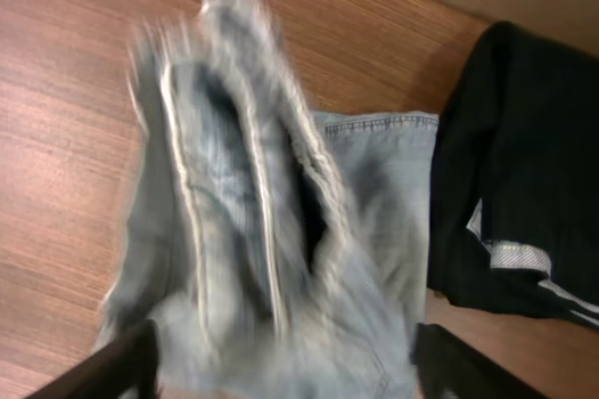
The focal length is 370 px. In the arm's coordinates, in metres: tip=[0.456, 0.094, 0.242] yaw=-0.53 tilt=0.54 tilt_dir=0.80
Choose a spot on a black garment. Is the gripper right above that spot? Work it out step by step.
Black garment: pixel (551, 195)
Going straight down, the gripper lands at: (259, 266)
Error right in the picture ≈ 0.250 m
Error up in the picture ≈ 0.065 m
Picture right, in the arm's axes = (cos(yaw), sin(yaw)) = (cos(-0.53), sin(-0.53)) = (0.863, -0.506)
Picture up, in the arm's axes = (-sin(yaw), cos(yaw)) = (0.506, 0.863)
Move = error right * picture right + error up * picture up = 0.250 * (0.863, -0.506) + 0.065 * (0.506, 0.863) = (0.249, -0.070) m
Target = tip + move = (0.456, 0.094) + (0.249, -0.070) = (0.705, 0.024) m
Distance to move = sqrt(0.249^2 + (-0.070)^2) = 0.259 m
Lined up (within 0.02 m)? 0.259 >= 0.02, so no
